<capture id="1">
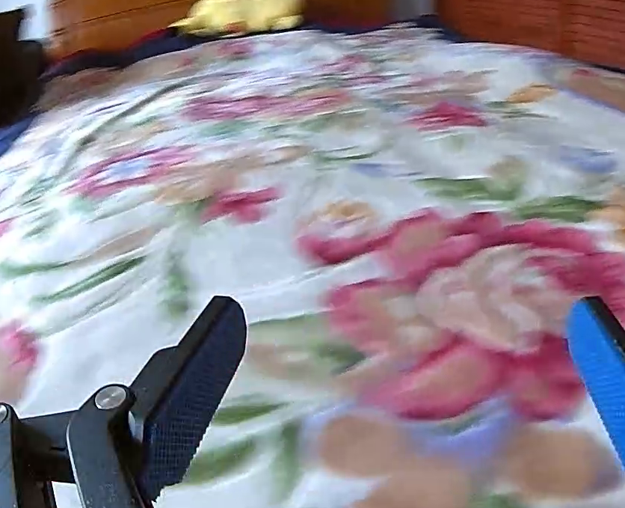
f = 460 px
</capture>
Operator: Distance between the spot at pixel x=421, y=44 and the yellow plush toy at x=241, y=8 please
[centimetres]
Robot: 65.5
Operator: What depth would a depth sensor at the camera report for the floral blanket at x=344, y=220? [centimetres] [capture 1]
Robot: 46.5
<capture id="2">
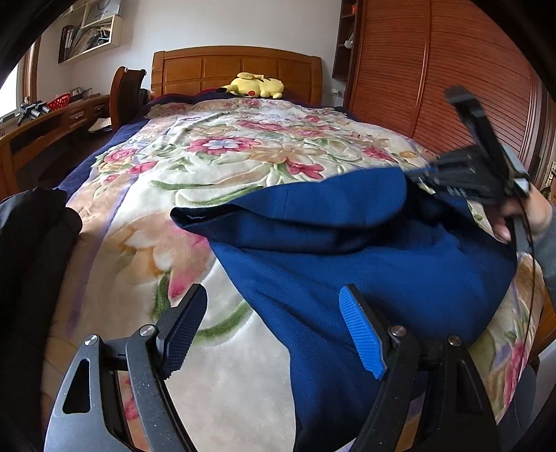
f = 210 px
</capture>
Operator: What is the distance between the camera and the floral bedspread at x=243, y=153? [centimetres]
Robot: 48.9
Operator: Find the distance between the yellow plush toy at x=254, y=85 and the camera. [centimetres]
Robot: 123.0
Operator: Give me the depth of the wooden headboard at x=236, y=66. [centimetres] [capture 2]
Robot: 126.9
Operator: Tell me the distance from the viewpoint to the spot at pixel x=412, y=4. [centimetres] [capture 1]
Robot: 183.0
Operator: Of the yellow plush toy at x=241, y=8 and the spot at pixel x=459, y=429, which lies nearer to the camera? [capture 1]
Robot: spot at pixel x=459, y=429
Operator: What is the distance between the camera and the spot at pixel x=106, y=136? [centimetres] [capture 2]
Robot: 82.4
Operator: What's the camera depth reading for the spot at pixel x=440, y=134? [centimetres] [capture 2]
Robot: 74.7
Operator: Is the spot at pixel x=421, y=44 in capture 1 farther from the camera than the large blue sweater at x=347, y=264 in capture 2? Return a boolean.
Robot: True
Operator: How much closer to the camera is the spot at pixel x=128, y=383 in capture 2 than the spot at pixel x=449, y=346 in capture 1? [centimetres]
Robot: 19.6
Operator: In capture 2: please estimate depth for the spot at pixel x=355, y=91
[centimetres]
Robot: 129.3
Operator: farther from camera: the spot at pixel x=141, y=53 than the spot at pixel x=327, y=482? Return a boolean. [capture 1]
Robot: True
